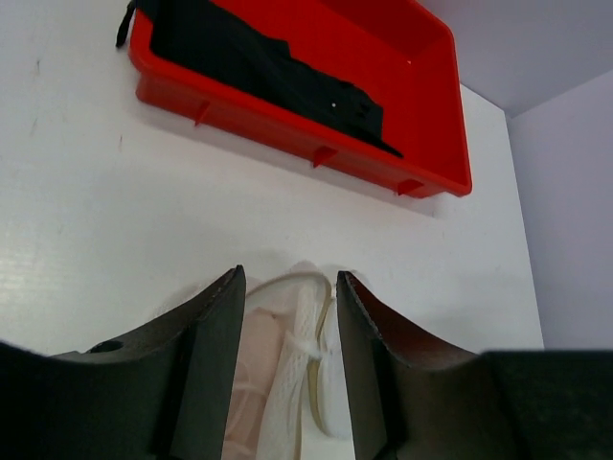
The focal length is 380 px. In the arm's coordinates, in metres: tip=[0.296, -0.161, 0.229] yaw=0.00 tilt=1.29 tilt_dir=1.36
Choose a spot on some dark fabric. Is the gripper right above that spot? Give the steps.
Dark fabric: at (198, 35)
Where the gripper would land: (148, 320)
Offset right in the picture ≈ -0.001 m
Offset up in the picture ≈ 0.281 m
Picture right, in the arm's axes = (cos(yaw), sin(yaw)) = (cos(0.00), sin(0.00)) = (1.000, 0.000)
Picture up, in the arm's axes = (-sin(yaw), cos(yaw)) = (0.000, 1.000)
Move = offset right · picture right + offset up · picture up = -0.001 · (1.000, 0.000) + 0.281 · (0.000, 1.000) = (-0.001, 0.281) m
New position = tip + move = (0.296, -0.161) + (-0.001, 0.281) = (0.295, 0.120) m
Length of the move = √((-0.001)² + 0.281²) = 0.281 m
Lined up (within 0.02 m)? 0.281 ≥ 0.02, so no
